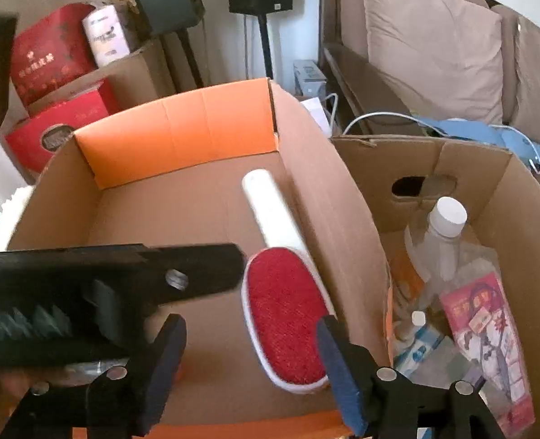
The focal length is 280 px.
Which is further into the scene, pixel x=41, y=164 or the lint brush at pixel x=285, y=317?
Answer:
pixel x=41, y=164
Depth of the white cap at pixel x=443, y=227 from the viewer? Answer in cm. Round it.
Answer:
18 cm
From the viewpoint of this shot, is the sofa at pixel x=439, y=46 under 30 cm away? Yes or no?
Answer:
no
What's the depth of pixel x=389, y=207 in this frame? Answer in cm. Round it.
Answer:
29 cm
